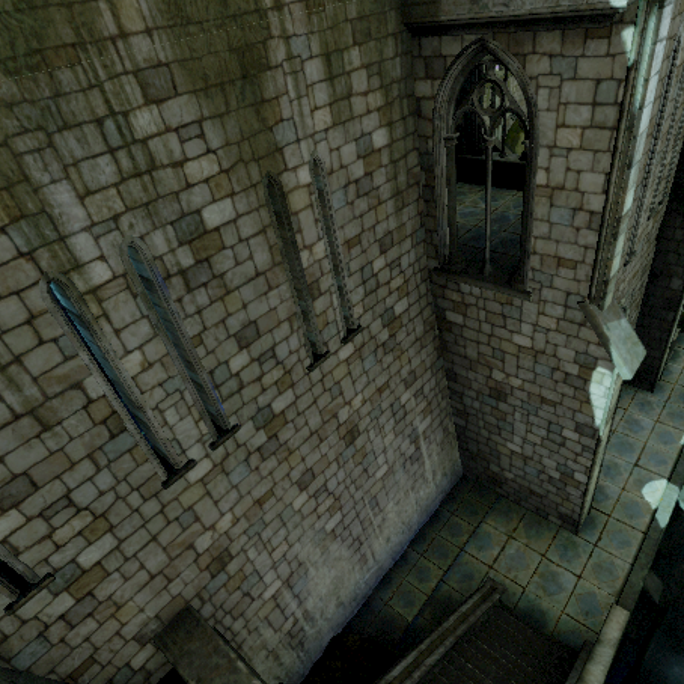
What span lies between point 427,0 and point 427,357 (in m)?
7.32

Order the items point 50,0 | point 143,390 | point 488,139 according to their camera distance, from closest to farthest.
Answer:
point 50,0, point 143,390, point 488,139

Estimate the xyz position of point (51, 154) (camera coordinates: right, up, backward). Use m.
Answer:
(-2.99, 1.93, -5.30)

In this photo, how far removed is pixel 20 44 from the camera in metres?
4.85

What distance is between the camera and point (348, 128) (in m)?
8.15

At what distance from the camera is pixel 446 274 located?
10843mm

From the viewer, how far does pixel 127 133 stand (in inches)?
226

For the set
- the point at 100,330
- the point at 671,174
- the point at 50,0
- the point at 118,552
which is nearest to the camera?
the point at 50,0

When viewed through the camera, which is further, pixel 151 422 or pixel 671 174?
pixel 671 174

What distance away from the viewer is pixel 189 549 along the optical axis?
822cm

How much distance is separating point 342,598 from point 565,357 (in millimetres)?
7882

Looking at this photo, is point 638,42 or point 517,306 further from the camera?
point 517,306

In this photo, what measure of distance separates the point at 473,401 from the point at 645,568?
241 inches

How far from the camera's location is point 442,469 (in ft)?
45.8

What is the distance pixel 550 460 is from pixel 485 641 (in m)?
4.50

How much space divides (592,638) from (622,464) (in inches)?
215

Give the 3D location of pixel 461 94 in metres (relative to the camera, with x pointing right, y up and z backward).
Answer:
(3.88, 7.91, -15.44)

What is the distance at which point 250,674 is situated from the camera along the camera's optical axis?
7366 millimetres

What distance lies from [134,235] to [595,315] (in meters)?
7.93

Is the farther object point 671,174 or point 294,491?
point 671,174

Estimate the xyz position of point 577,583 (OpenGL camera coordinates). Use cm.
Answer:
(607, -623, -1180)

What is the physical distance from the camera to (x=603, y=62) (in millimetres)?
6758

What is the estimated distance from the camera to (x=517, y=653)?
10.3 meters
